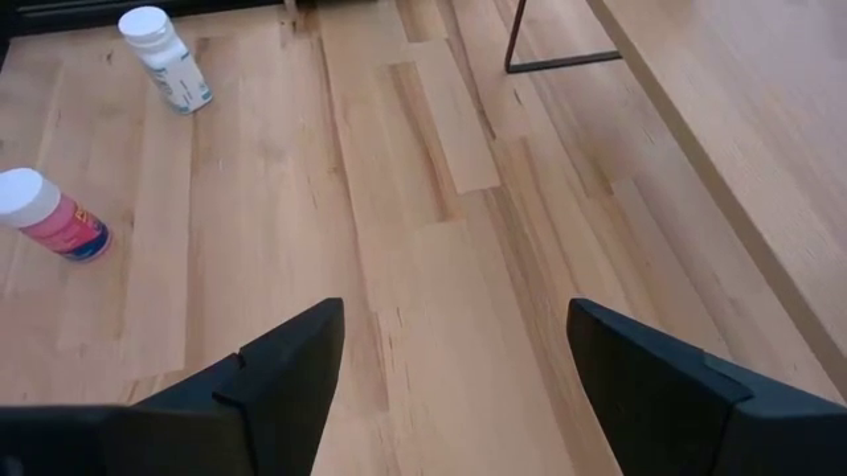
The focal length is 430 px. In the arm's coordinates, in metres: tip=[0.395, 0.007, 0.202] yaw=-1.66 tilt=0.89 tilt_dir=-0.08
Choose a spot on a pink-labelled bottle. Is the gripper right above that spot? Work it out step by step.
Pink-labelled bottle: at (40, 210)
Where the gripper would land: (437, 425)
Gap right in the picture ≈ -0.271 m
Gap up in the picture ≈ 0.124 m
Picture right, in the arm's axes = (cos(yaw), sin(yaw)) = (cos(-1.66), sin(-1.66)) = (-0.089, -0.996)
Picture up, in the arm's axes = (-sin(yaw), cos(yaw)) = (0.996, -0.089)
Move = gap right × picture right + gap up × picture up = -0.271 × (-0.089, -0.996) + 0.124 × (0.996, -0.089) = (0.148, 0.259) m
Goal = tip + move = (0.395, 0.007) + (0.148, 0.259) = (0.543, 0.266) m
Length of the move = √(0.148² + 0.259²) = 0.298 m
Lined up (within 0.02 m)? 0.298 ≥ 0.02, so no
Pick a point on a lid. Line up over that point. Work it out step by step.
Lid: at (146, 27)
Where the gripper would land: (437, 425)
Gap right in the picture ≈ -0.241 m
Gap up in the picture ≈ 0.295 m
Picture right, in the arm's axes = (cos(yaw), sin(yaw)) = (cos(-1.66), sin(-1.66)) = (-0.089, -0.996)
Picture up, in the arm's axes = (-sin(yaw), cos(yaw)) = (0.996, -0.089)
Move = gap right × picture right + gap up × picture up = -0.241 × (-0.089, -0.996) + 0.295 × (0.996, -0.089) = (0.315, 0.214) m
Goal = tip + move = (0.395, 0.007) + (0.315, 0.214) = (0.710, 0.221) m
Length of the move = √(0.315² + 0.214²) = 0.381 m
Already lined up (within 0.02 m)? 0.381 ≥ 0.02, so no
